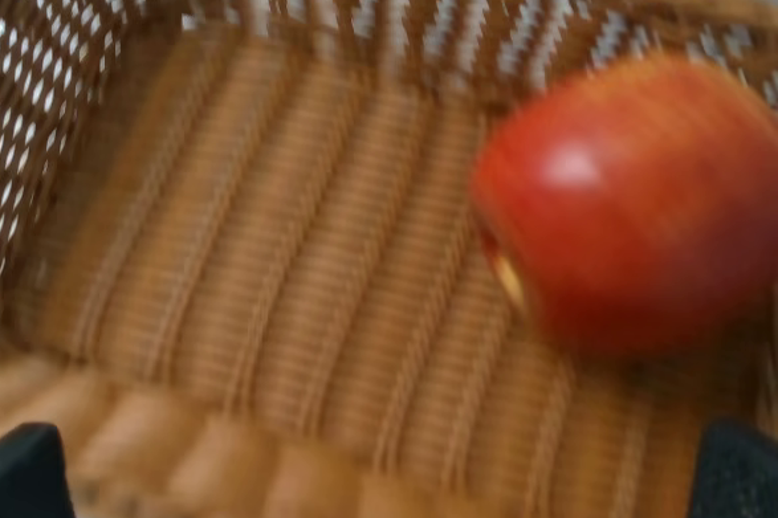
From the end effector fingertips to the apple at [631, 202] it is 0.12 m.
